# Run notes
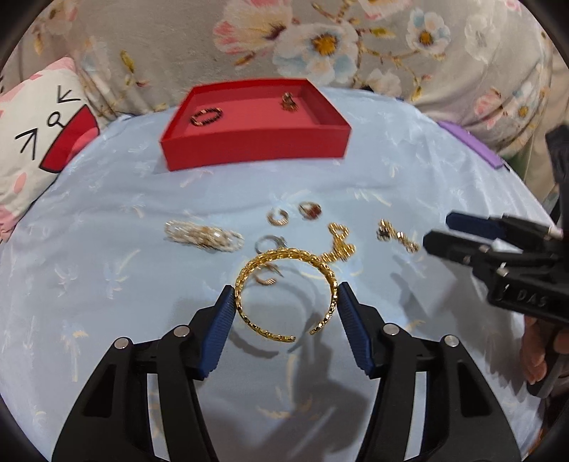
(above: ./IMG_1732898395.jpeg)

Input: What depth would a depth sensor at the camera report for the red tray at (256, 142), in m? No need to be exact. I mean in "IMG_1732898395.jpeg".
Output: 0.25 meters
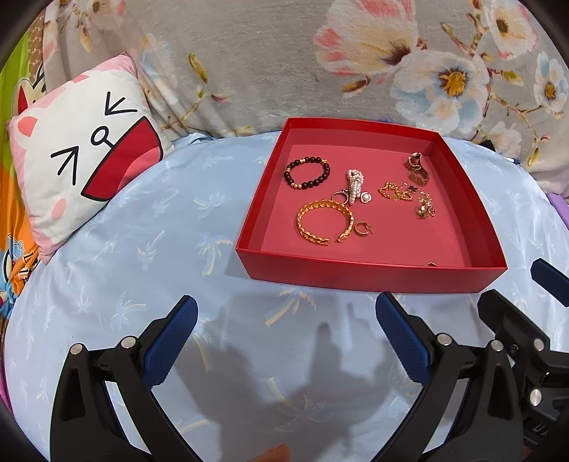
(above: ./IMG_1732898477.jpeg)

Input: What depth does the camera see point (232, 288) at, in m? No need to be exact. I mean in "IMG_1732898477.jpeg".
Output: 0.19 meters
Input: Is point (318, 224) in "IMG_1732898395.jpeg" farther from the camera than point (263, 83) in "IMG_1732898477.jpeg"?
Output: nope
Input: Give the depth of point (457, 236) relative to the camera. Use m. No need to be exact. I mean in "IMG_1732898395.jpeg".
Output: 0.11 meters
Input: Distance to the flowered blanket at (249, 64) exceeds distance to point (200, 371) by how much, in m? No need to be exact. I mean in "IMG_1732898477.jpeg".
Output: 0.17 meters
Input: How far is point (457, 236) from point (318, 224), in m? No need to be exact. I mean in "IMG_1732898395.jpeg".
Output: 0.12 meters
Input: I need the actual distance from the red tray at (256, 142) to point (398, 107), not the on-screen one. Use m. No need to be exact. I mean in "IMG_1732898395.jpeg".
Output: 0.43 meters
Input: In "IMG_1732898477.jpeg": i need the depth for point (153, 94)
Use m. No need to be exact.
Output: 0.36 meters
